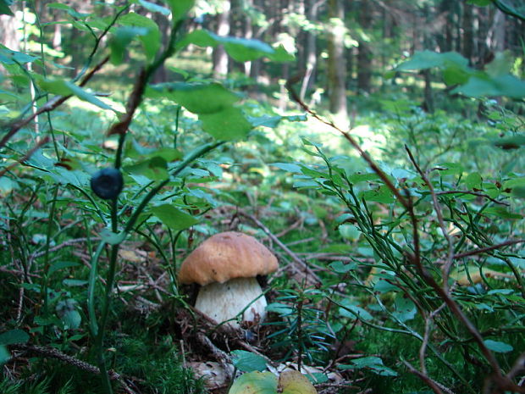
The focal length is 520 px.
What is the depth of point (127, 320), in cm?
35.8
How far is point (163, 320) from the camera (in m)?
0.367
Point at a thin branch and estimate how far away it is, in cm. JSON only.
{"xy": [283, 246], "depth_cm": 50.2}
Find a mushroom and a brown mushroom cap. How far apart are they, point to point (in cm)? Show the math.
Mushroom: pixel (229, 276), depth ≈ 38.8 cm
Brown mushroom cap: pixel (227, 259), depth ≈ 38.9 cm
Offset across the image ≈ 1.3 cm
Depth offset = 38.9 - 38.8 = 0.1 cm
Distance = sqrt(offset across the image^2 + depth offset^2) = sqrt(1.3^2 + 0.1^2) = 1.3 cm
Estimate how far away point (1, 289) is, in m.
0.351
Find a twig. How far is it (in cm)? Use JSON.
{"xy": [350, 141], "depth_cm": 19.7}
